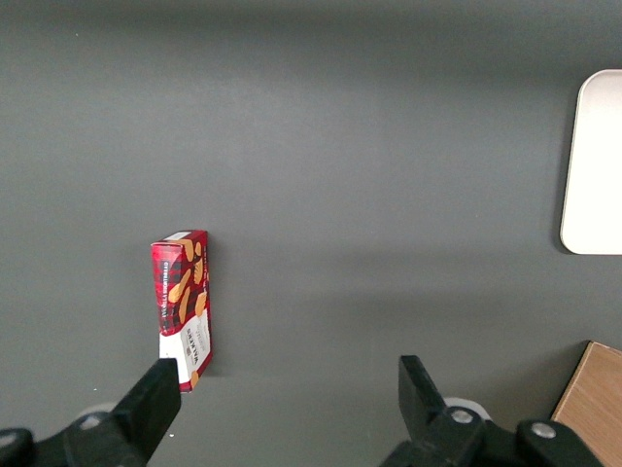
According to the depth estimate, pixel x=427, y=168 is 54 centimeters from the camera.
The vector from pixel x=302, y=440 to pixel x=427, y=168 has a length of 46 centimeters.
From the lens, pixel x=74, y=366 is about 57 centimeters away.
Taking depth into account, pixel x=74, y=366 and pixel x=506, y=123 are 73 centimeters apart.
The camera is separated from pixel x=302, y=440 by 60 centimeters.
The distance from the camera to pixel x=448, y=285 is 56 centimeters.
